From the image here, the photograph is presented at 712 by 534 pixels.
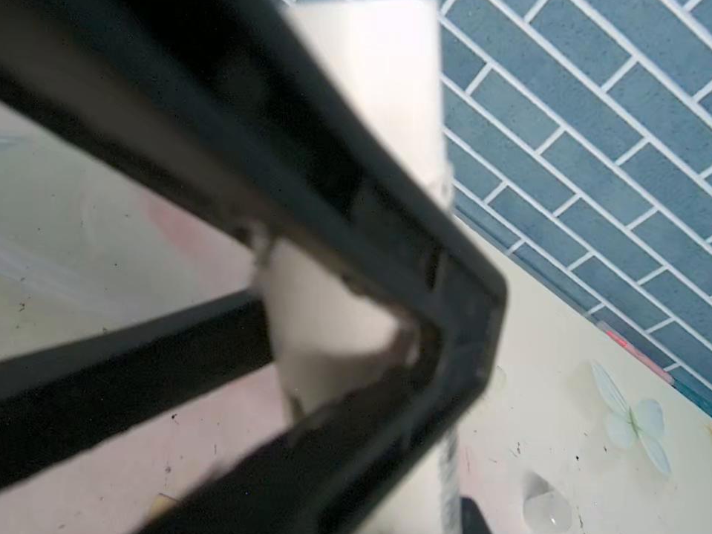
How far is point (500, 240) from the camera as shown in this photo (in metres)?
0.578

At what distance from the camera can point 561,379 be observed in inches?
19.06

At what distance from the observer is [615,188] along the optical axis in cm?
48.9

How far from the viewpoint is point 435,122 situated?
0.171 ft

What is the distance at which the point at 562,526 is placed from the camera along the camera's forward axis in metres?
0.385

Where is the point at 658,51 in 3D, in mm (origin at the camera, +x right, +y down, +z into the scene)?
(255, -170, 402)

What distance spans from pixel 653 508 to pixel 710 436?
0.557ft

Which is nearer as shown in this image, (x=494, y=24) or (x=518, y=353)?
(x=494, y=24)

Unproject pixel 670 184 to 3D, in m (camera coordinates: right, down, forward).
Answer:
(0.304, -0.075, 0.467)

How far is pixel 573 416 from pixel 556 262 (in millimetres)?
174

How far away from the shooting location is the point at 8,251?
0.294m

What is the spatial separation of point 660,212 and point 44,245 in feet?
1.724

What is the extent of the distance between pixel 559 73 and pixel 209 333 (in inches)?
18.12

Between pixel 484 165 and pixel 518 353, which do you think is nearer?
pixel 518 353

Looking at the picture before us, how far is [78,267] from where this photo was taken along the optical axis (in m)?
0.309

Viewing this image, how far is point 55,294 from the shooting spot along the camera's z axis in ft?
0.968
